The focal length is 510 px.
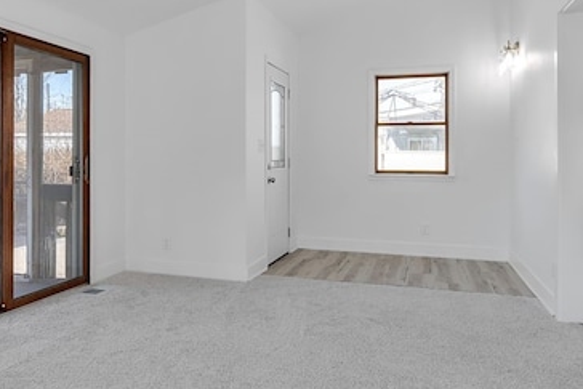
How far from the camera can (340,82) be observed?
20.7 ft

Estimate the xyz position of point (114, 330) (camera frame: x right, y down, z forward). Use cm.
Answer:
(-119, 91, 341)

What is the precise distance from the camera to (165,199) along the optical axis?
5028 millimetres

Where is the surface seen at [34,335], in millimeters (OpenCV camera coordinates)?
(-1685, 918, 3285)

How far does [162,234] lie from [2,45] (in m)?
2.28

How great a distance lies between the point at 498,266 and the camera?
566 centimetres

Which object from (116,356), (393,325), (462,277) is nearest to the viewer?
(116,356)

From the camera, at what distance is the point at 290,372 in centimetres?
285

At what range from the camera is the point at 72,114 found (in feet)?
14.6

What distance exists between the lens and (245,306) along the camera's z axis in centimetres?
403

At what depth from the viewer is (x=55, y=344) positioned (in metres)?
3.12

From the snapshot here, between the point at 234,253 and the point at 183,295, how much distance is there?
73cm

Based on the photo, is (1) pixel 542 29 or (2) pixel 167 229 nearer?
(1) pixel 542 29

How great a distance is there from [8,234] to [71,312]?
0.76 metres

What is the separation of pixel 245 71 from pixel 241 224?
1.45 m

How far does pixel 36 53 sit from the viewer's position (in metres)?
3.97

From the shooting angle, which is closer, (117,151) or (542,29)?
(542,29)

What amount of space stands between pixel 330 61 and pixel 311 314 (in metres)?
3.54

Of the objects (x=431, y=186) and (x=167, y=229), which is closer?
(x=167, y=229)

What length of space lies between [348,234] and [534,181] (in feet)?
7.76

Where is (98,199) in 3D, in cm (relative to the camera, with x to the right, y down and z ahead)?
(-184, 4, 472)

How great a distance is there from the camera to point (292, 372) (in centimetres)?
285

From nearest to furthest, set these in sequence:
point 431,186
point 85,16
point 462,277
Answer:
point 85,16
point 462,277
point 431,186
